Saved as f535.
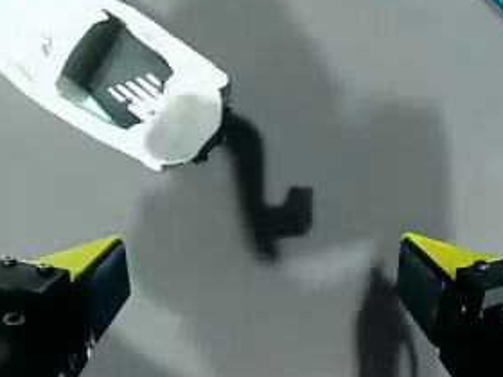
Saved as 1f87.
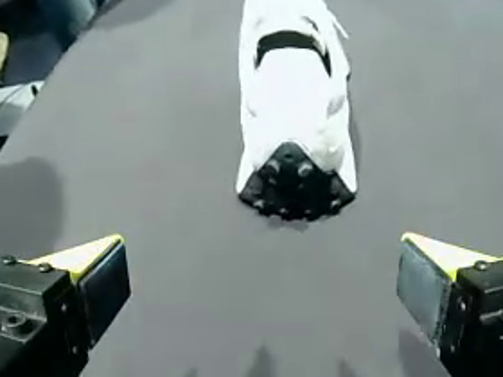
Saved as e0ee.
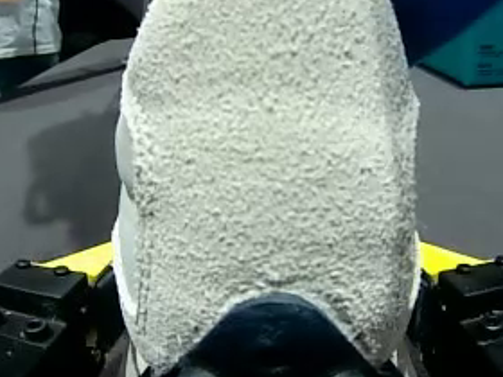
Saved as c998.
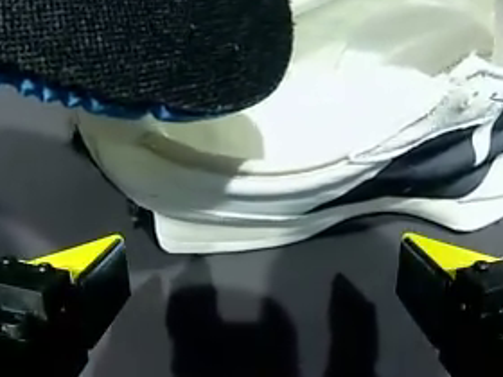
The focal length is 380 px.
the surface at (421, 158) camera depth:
4.7 inches
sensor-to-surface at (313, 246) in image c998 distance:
7.4 inches
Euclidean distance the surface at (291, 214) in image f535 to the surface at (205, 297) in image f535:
4.2 inches
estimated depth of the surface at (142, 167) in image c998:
4.5 inches
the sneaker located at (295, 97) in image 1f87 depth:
9.3 inches
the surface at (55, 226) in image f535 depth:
12.1 inches
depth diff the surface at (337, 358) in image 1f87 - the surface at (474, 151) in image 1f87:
-2.9 inches
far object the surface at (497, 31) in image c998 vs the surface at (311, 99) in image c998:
The surface at (311, 99) in image c998
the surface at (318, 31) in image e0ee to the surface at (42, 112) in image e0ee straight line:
16.3 inches
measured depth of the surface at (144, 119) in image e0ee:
2.6 inches
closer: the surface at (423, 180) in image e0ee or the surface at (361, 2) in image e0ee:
The surface at (361, 2) in image e0ee
